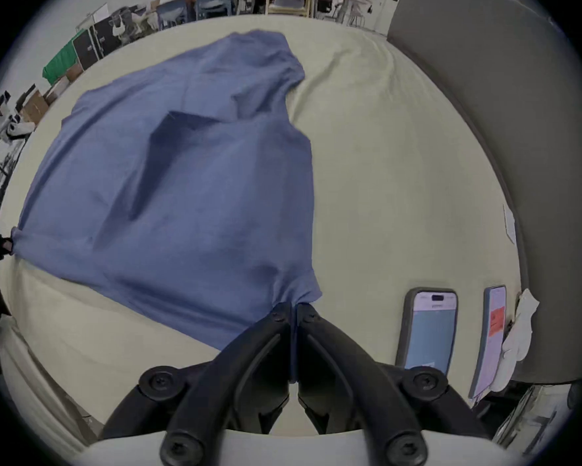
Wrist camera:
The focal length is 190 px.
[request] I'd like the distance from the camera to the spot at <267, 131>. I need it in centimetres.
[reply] 22.7cm
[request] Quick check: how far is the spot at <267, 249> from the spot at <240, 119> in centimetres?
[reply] 19.2cm
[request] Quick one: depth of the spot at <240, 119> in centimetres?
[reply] 23.4cm
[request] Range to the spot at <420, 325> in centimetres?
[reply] 13.0cm
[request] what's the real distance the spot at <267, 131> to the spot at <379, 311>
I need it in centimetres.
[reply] 24.5cm
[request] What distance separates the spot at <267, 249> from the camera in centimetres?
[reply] 18.4cm
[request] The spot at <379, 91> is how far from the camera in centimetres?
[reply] 25.1cm
